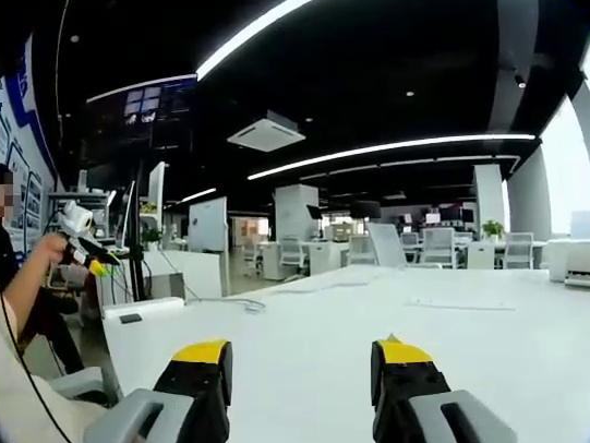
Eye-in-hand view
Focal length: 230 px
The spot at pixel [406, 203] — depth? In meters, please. ~4.973 meters
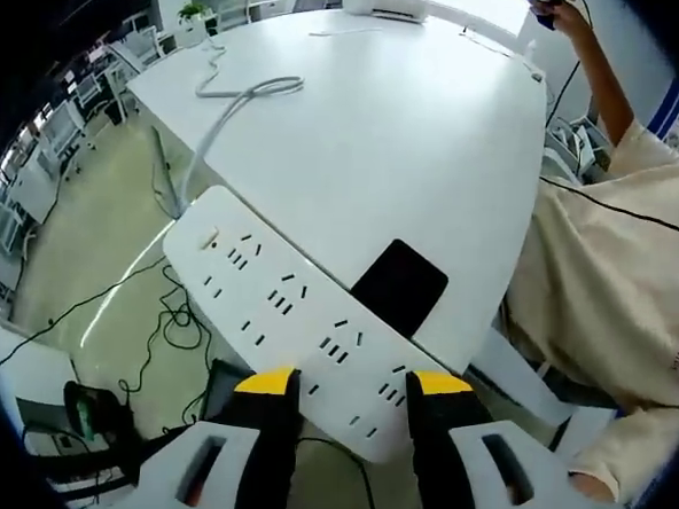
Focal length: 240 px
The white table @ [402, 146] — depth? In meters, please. ~0.216 meters
